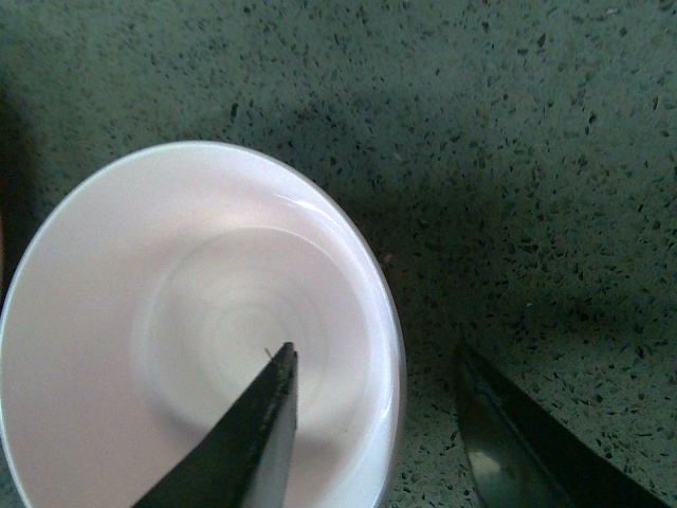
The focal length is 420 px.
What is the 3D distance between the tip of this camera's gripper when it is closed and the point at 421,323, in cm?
3.4

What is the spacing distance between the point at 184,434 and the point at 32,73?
6.53 inches

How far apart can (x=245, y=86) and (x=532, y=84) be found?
96 mm

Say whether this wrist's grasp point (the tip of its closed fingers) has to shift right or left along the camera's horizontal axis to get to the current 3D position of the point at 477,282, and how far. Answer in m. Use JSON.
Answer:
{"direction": "right", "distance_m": 0.034}

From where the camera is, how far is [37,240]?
0.367 ft

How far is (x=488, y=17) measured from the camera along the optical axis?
0.132 m

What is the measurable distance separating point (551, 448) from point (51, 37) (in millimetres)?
231

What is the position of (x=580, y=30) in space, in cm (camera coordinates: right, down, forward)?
(7.2, -6.8, 12.4)

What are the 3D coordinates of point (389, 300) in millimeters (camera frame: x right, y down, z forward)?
(10, 8, 87)

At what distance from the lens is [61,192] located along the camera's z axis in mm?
170

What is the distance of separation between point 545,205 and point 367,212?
0.053 meters

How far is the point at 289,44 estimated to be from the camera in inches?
5.87

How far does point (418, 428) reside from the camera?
127mm

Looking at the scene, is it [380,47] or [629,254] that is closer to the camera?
[629,254]

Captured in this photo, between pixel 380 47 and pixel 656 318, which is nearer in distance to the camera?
pixel 656 318

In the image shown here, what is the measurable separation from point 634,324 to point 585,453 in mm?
68

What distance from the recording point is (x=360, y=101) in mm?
140

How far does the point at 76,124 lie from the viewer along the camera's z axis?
17.1 cm

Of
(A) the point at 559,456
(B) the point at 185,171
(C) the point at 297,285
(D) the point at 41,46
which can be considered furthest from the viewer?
(D) the point at 41,46

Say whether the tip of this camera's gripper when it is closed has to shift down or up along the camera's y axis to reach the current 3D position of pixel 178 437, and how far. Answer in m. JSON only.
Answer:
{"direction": "down", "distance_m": 0.038}

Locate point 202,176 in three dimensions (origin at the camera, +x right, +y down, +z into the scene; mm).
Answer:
(-37, -22, 114)

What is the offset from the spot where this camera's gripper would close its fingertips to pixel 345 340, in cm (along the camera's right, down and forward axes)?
(-0.6, 0.3, 3.2)

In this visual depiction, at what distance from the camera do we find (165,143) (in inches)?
6.22

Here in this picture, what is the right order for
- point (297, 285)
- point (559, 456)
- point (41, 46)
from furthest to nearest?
1. point (41, 46)
2. point (297, 285)
3. point (559, 456)

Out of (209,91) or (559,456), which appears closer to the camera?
(559,456)

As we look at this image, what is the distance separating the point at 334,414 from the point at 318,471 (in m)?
0.019

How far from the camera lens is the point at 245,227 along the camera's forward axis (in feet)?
0.460
